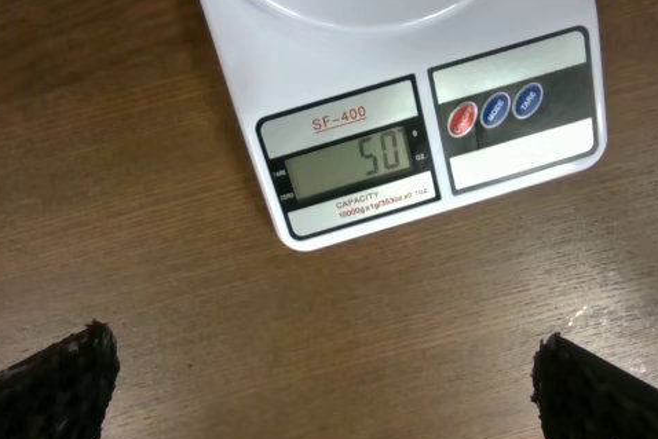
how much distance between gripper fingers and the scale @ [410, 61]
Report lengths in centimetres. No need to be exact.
13 centimetres
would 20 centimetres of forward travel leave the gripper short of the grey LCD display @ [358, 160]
nope
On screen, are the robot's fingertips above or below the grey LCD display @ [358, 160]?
below
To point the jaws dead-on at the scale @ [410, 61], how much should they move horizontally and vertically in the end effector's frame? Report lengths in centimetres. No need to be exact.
right 3 centimetres, up 4 centimetres
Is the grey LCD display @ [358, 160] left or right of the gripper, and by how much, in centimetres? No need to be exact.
right 1 centimetre
